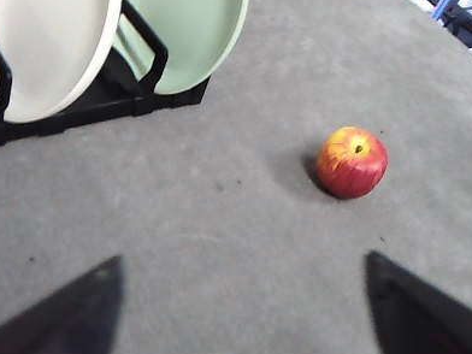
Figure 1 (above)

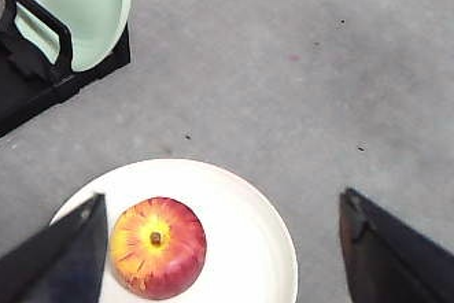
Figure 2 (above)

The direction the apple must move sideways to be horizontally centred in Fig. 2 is right.
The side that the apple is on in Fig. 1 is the right.
